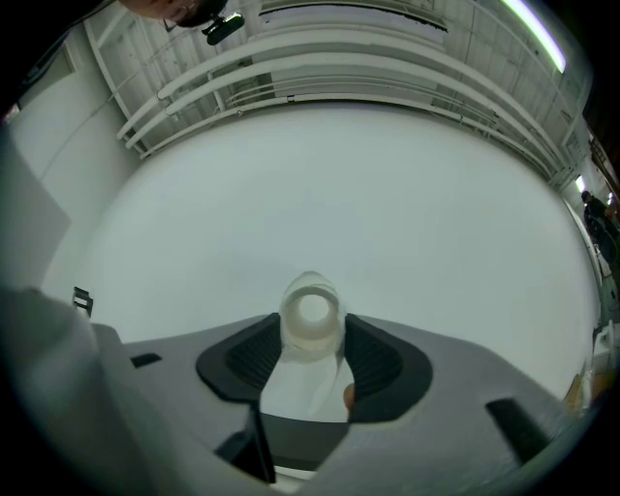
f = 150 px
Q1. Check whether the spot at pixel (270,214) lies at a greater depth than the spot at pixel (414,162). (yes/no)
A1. no

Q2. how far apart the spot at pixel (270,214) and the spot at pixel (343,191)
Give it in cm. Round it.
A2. Around 19 cm.

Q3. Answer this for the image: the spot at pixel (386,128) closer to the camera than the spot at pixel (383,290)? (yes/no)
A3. no

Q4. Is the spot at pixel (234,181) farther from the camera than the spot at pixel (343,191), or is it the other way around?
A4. The spot at pixel (234,181) is the farther one.

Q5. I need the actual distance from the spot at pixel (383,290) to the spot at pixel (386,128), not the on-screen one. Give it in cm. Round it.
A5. 82 cm

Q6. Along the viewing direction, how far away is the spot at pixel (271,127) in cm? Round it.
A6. It's about 70 cm away.

